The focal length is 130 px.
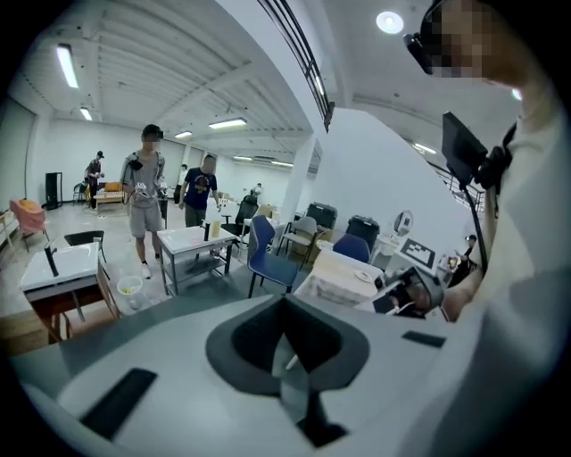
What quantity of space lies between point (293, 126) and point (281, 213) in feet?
6.61

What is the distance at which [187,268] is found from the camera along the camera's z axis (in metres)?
1.16

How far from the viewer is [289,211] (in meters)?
2.52

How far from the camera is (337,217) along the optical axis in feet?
9.77

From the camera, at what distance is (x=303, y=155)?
2286mm

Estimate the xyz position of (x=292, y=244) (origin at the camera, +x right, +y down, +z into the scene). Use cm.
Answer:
(18.1, 29.7, 248.2)

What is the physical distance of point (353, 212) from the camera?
2801mm

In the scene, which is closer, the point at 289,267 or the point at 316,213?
the point at 289,267

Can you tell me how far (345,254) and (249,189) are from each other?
512.4 centimetres

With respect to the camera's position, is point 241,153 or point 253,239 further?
point 241,153

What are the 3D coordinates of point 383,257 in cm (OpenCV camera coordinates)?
(209.2, 61.0, 238.0)

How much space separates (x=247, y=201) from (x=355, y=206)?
7.708 ft

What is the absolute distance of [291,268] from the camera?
121.8 centimetres

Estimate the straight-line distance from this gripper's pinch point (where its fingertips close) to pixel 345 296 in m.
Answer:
0.76

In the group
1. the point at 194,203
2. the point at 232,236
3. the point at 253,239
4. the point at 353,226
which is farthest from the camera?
the point at 353,226

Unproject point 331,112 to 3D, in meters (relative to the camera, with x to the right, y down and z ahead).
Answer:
(1.281, -3.022, 2.762)

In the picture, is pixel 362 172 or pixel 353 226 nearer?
pixel 353 226

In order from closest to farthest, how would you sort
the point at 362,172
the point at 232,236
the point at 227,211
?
the point at 232,236
the point at 362,172
the point at 227,211

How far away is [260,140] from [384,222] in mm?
4130

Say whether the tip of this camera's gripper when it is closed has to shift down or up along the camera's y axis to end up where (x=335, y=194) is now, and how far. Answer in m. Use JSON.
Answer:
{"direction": "up", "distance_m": 0.845}

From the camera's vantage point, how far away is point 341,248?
147.1 cm

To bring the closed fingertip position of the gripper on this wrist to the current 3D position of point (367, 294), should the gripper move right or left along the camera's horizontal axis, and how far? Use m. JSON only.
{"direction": "right", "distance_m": 0.498}

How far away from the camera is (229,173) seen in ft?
17.67

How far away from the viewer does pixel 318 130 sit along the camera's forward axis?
2294 mm

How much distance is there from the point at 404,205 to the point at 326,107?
2973 millimetres

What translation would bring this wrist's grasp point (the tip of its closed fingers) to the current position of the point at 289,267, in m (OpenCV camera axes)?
(0.057, 0.311, 1.110)

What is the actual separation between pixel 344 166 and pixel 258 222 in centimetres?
271.5
